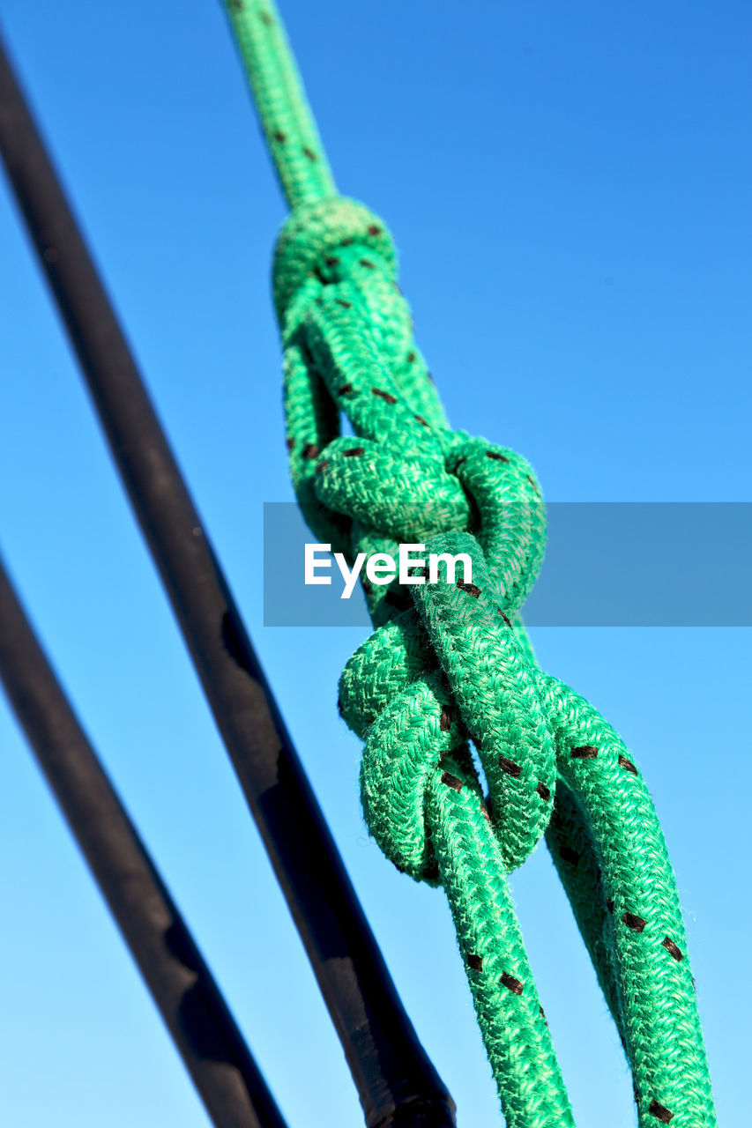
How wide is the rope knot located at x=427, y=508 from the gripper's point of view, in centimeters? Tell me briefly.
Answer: To grasp the rope knot located at x=427, y=508, the gripper must open about 3.5 centimeters.
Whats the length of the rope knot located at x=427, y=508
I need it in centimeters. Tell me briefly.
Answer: The physical length of the rope knot located at x=427, y=508 comes to roughly 11.5 centimeters.
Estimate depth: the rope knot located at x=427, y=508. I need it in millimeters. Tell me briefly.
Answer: The distance between the lens and the rope knot located at x=427, y=508 is 360 millimeters.
